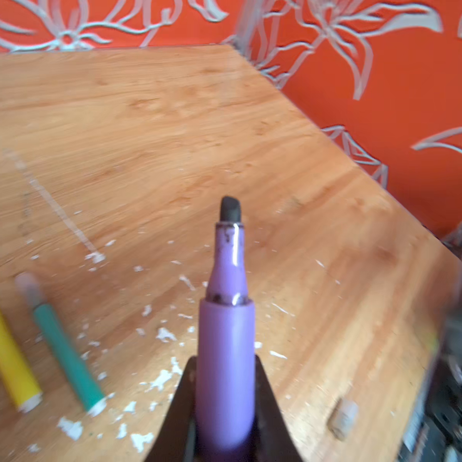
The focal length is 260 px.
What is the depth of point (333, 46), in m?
0.596
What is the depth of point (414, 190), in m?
0.591
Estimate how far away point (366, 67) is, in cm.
56.7
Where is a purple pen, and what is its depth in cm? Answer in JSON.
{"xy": [225, 361], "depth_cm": 6.1}
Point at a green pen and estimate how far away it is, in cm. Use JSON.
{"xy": [84, 385], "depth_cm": 21.2}
